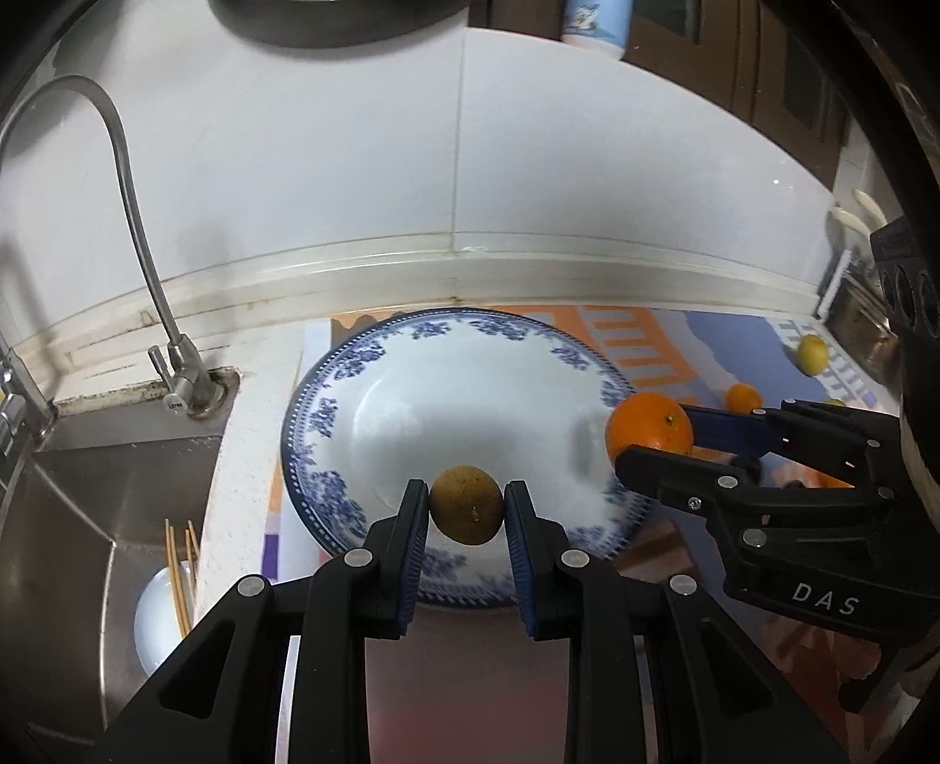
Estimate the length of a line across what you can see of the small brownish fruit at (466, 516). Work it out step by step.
True size ≈ 2.7 cm
Endpoints: (466, 465), (466, 544)
Size in the image = 544 - 465 = 79 px
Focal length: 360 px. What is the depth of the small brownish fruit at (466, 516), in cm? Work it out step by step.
Depth = focal length × true size / size in the image = 360 × 2.7 / 79 = 12.3 cm
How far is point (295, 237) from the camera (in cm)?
25.3
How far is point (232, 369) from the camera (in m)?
0.243
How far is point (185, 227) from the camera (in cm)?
21.1
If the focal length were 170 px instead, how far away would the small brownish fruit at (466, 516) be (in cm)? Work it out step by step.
Depth = focal length × true size / size in the image = 170 × 2.7 / 79 = 5.8 cm
